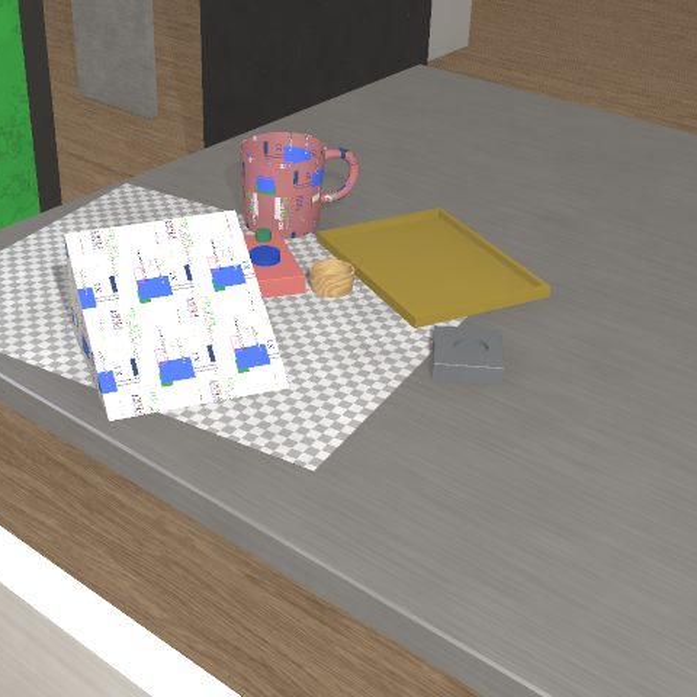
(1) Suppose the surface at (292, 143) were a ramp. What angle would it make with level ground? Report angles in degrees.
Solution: 87 deg
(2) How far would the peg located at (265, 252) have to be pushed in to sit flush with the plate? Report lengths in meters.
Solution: 0.007 m
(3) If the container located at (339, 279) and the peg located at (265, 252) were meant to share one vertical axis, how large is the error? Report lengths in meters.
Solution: 0.063 m
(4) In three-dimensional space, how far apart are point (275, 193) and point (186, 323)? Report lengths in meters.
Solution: 0.240 m
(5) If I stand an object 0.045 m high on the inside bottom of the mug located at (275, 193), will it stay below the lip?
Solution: yep
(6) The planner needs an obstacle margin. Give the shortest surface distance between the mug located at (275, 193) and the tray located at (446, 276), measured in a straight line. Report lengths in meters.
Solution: 0.017 m
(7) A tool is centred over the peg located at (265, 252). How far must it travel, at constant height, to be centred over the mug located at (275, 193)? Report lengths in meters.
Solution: 0.117 m
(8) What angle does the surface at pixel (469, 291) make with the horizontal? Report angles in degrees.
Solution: 0 deg
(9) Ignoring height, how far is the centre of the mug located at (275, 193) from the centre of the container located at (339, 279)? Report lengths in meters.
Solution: 0.144 m
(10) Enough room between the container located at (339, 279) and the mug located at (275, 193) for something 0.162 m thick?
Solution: nope
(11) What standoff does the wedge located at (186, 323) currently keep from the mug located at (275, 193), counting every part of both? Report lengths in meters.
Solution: 0.134 m
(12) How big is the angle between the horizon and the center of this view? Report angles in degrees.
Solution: 31 deg
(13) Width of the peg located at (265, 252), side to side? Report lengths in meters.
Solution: 0.028 m
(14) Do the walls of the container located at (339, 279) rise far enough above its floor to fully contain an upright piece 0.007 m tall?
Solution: yep
